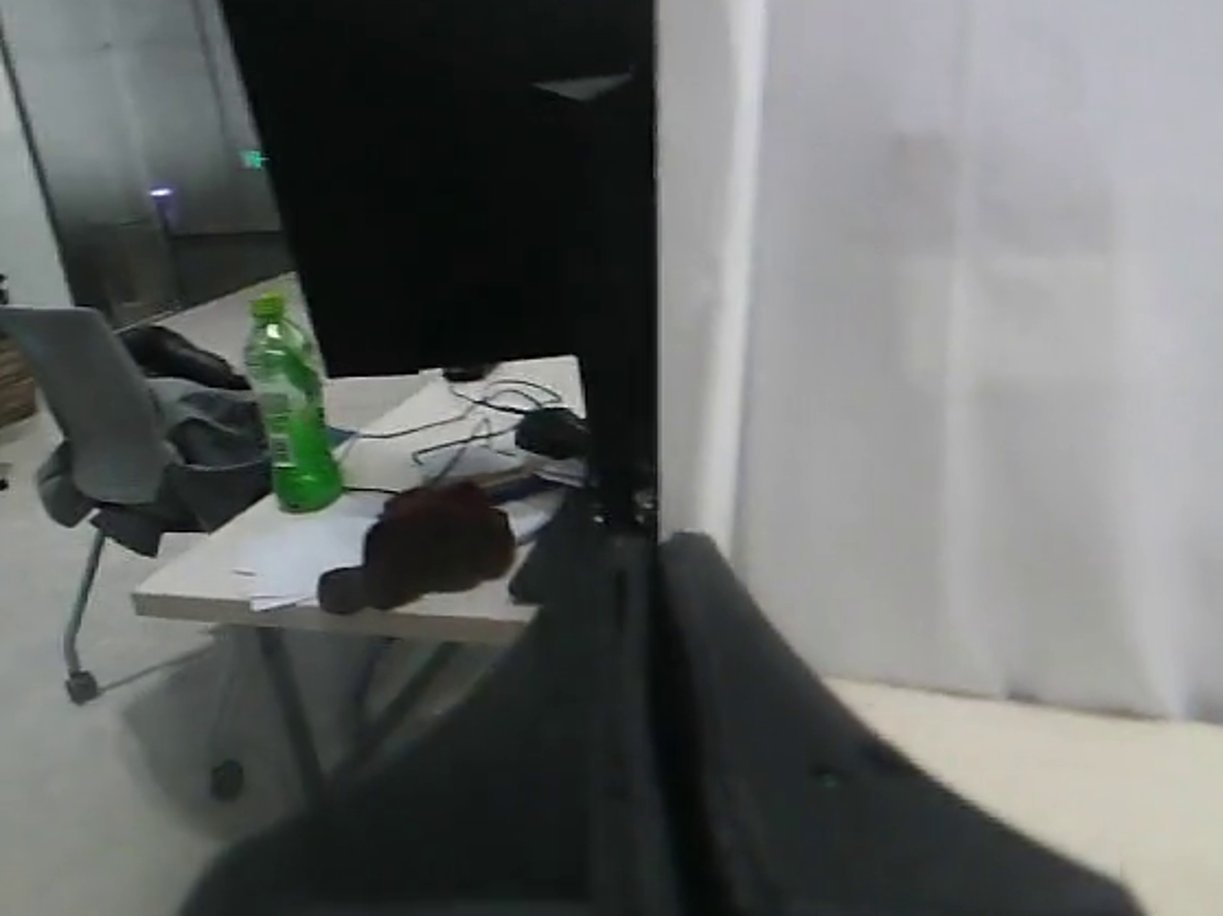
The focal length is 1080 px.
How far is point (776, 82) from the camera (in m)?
0.599
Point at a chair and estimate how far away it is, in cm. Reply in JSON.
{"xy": [95, 456], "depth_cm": 196.0}
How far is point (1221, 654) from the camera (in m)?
0.647
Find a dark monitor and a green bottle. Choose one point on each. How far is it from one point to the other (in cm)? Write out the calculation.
Dark monitor: at (448, 141), depth ~ 90.3 cm
Green bottle: at (294, 413), depth ~ 111.2 cm
Offset across the image ~ 30.7 cm
Depth offset = 111.2 - 90.3 = 20.9 cm
Total distance = sqrt(offset across the image**2 + depth offset**2) = sqrt(30.7**2 + 20.9**2) = 37.1 cm
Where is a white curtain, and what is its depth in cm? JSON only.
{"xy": [1015, 292], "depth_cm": 59.8}
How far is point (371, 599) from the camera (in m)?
0.910
